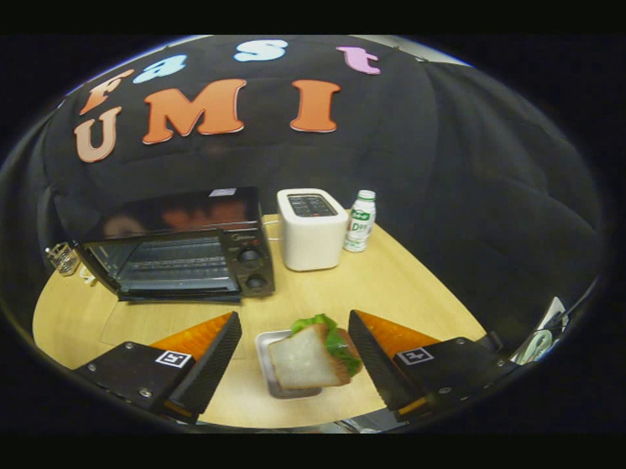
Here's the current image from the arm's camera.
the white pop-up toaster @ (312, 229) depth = 389 millimeters
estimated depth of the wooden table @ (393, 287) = 430 millimeters
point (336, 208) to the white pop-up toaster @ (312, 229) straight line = 76 millimeters
